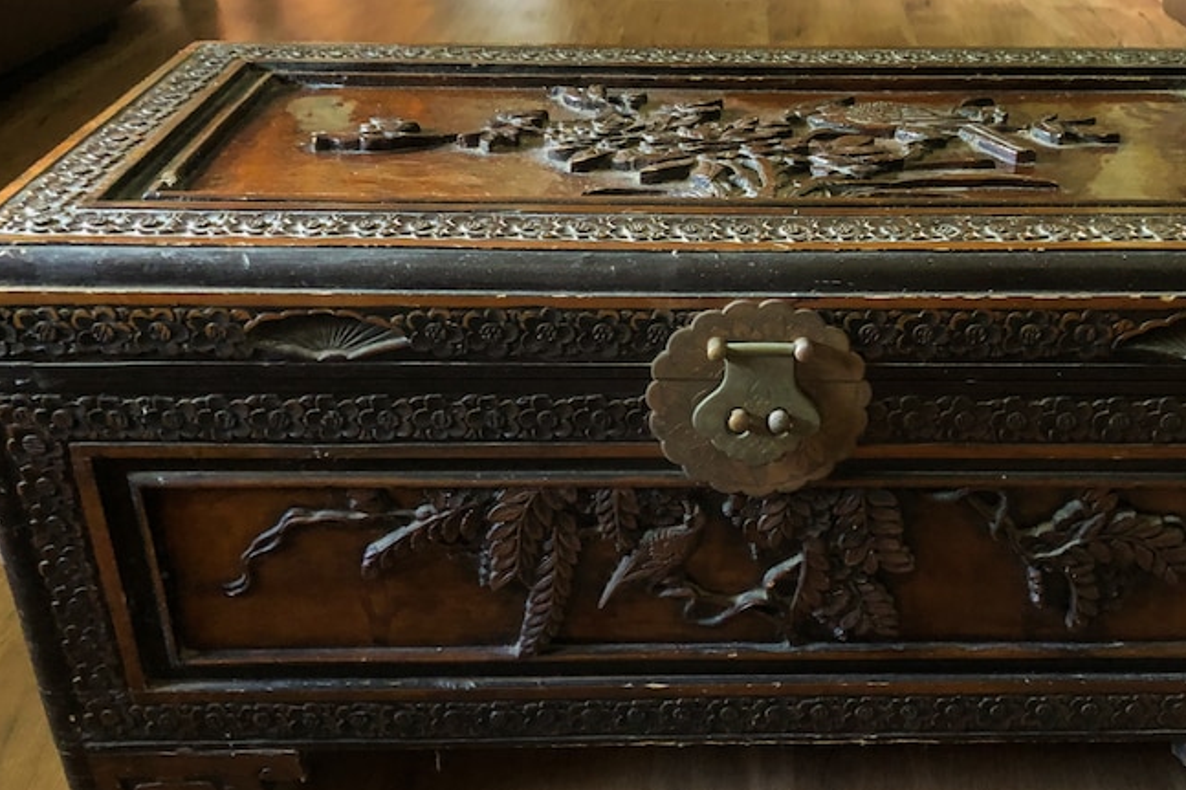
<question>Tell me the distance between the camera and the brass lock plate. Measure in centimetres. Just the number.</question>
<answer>118</answer>
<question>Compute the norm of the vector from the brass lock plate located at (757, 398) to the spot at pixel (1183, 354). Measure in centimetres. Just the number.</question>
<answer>25</answer>
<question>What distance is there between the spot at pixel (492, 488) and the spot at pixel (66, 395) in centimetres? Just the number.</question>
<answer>25</answer>
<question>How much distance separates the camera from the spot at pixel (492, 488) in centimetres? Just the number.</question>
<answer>122</answer>
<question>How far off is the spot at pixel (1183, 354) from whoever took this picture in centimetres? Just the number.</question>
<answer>118</answer>
